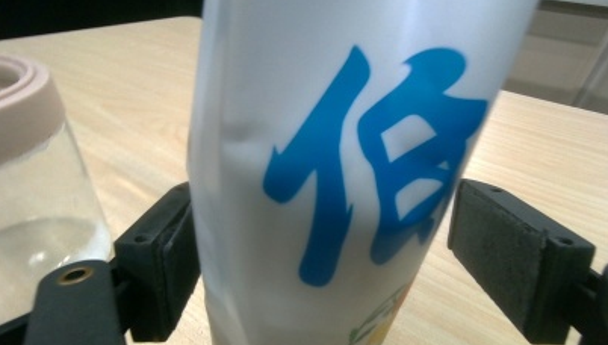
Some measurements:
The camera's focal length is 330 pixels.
Query: Distance of point (602, 206) from the lens? Answer in a sentence.
Result: The camera is 23.2 centimeters from point (602, 206).
Query: Distance of point (61, 64) from the lens? Answer in a sentence.
Result: The camera is 41.0 centimeters from point (61, 64).
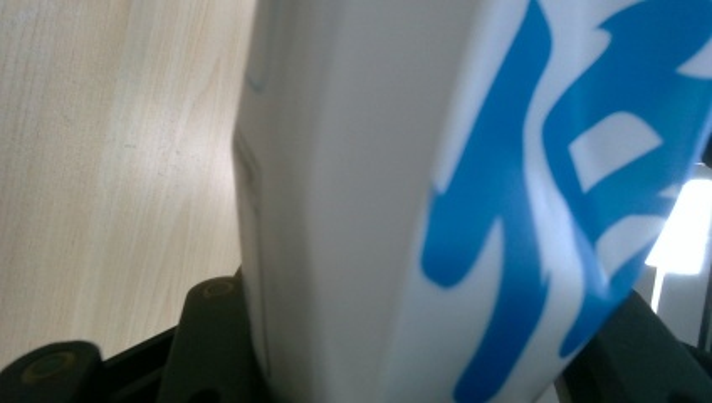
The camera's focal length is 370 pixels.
Query: Distance of point (17, 157) from the lens? Answer in a sentence.
Result: The camera is 11.4 centimeters from point (17, 157).
Query: Distance of point (116, 120) from the lens? Answer in a sentence.
Result: The camera is 15.1 centimeters from point (116, 120).
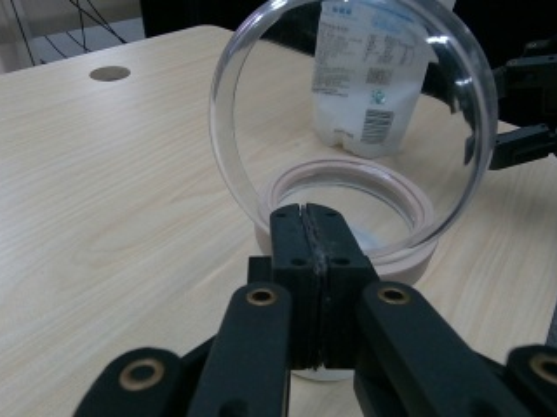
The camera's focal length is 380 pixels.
Query: Distance of point (93, 152) from the lens? Answer in a sentence.
Result: The camera is 34.4 centimeters from point (93, 152).
Query: Distance of point (409, 296) from the lens? Answer in a sentence.
Result: The camera is 7.2 centimeters from point (409, 296).
